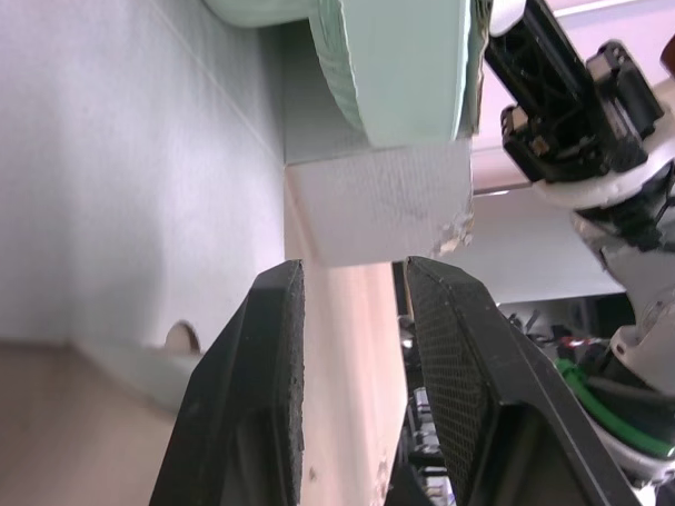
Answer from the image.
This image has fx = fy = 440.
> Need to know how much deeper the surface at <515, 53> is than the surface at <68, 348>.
Around 0.102 m.
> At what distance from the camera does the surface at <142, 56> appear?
Around 0.097 m.
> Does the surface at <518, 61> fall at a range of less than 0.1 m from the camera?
No.
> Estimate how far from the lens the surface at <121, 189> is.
Around 0.086 m.
